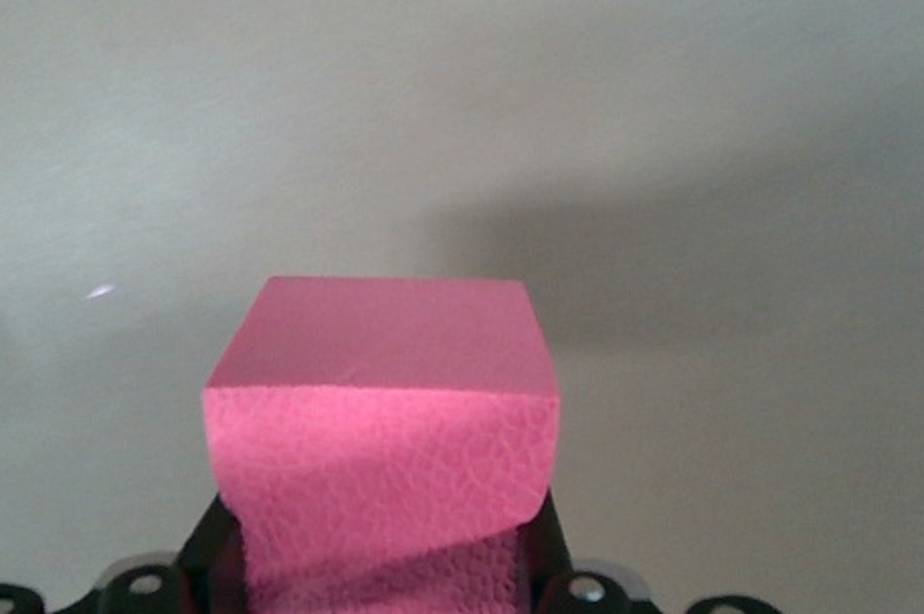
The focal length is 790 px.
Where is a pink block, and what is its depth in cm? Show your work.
Location: (381, 411)
Edges: (219, 480), (548, 480)
Span in the image = 548 − 219 = 329 px
Real span ≈ 5.5 cm
Distance = focal length × real span ÷ span in the image = 790 × 5.5 ÷ 329 = 13.2 cm
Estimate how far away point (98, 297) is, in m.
0.288
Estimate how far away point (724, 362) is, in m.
0.290
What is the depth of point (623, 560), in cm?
30.5
